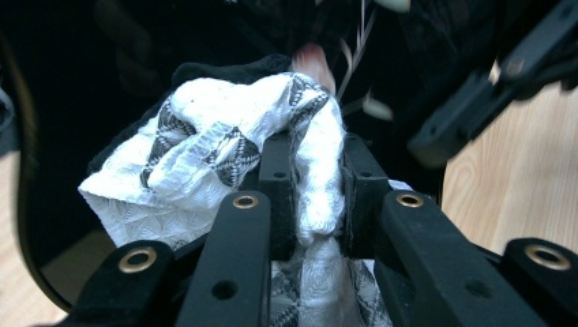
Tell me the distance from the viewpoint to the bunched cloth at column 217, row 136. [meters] 0.090 meters, roughly.
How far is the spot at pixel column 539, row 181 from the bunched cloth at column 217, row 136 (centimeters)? My estimate is 29.6 centimeters.
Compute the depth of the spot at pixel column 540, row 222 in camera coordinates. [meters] Depth: 0.236 meters.
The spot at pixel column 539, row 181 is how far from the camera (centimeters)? Maybe 25.9 centimeters.
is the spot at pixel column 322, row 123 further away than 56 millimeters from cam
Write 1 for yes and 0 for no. 1
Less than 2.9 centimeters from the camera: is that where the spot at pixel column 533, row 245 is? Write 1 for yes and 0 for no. 0
